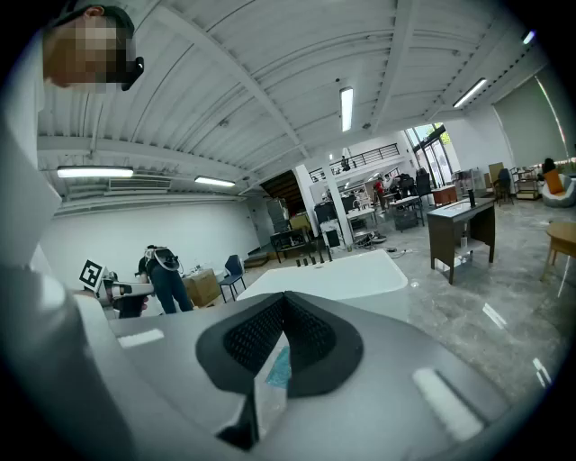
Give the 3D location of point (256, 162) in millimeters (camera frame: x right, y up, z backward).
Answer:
(-899, 2124, -4168)

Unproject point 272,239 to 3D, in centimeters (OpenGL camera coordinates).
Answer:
(-44.1, -44.9, -485.8)

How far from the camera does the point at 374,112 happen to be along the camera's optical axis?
2597 millimetres

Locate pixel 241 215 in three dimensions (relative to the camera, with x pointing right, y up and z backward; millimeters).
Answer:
(-2185, 604, -6765)

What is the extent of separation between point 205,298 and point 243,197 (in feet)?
15.265

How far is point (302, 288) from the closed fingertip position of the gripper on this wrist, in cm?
143.3

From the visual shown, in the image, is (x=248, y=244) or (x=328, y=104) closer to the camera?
(x=328, y=104)

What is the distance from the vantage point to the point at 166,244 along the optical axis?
343.8 cm

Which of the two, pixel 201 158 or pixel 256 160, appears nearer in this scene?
pixel 201 158

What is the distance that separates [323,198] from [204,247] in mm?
5635

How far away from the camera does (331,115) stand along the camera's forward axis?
2.675 metres

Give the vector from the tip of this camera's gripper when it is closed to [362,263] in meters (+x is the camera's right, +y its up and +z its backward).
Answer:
(0.924, -0.371, -1.348)

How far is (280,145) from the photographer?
3545mm

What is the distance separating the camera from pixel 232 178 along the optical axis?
15.127 ft

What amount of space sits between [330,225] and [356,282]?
2.951 m

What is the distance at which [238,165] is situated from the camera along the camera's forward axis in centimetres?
393.8

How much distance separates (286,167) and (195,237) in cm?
414.9

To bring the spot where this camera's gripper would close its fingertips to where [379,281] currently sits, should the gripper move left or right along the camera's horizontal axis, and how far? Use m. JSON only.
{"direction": "right", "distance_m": 0.836}

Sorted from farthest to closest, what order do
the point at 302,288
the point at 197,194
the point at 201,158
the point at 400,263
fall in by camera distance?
the point at 197,194, the point at 201,158, the point at 400,263, the point at 302,288

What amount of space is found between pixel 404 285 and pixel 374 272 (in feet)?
1.218

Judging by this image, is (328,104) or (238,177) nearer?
(328,104)

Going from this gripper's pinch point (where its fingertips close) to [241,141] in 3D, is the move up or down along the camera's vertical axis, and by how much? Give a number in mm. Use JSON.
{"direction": "up", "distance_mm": 2102}

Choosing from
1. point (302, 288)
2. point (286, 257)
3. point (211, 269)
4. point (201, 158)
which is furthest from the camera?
point (286, 257)

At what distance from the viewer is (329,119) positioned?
9.260 feet

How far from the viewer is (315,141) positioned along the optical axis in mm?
3841

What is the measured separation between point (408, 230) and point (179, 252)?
24.038ft

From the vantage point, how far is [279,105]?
208.2 cm
